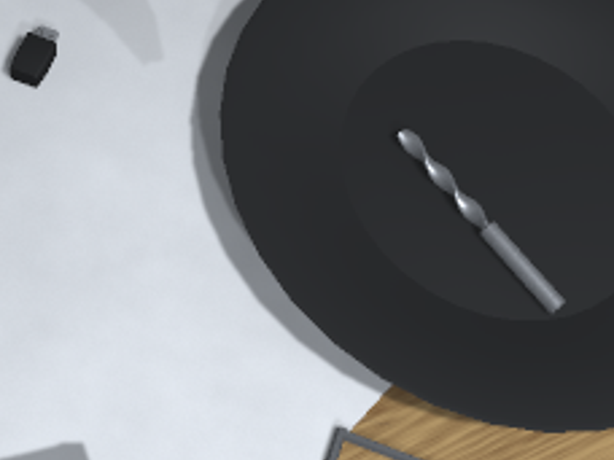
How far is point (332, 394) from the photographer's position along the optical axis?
0.342 meters

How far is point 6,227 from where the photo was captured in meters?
0.347

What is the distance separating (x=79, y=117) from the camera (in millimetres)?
377

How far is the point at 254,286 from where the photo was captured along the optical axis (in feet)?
1.171

